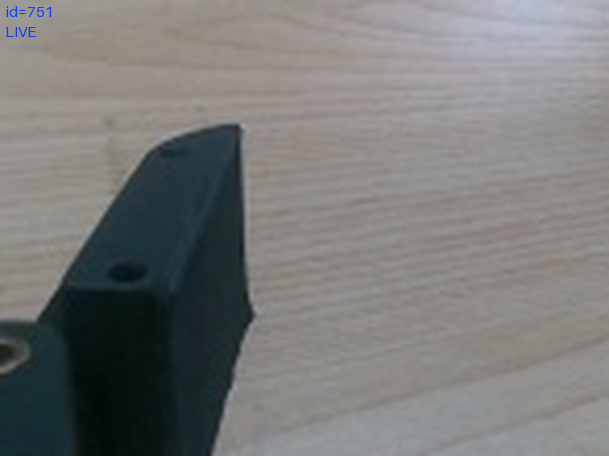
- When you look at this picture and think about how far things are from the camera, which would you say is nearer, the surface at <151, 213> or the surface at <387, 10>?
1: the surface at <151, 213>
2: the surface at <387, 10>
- 1
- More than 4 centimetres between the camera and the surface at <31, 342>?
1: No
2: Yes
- 2
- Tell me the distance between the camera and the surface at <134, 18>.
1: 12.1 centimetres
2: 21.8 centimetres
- 2
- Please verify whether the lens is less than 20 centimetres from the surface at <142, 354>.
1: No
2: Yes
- 2
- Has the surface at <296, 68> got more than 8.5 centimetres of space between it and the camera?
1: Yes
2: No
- 1
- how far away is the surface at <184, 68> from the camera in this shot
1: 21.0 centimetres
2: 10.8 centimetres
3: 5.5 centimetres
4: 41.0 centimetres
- 1
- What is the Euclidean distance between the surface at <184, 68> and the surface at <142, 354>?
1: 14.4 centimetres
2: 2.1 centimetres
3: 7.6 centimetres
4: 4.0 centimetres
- 1
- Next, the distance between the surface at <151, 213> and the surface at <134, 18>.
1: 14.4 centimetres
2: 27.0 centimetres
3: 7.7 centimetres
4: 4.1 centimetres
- 1
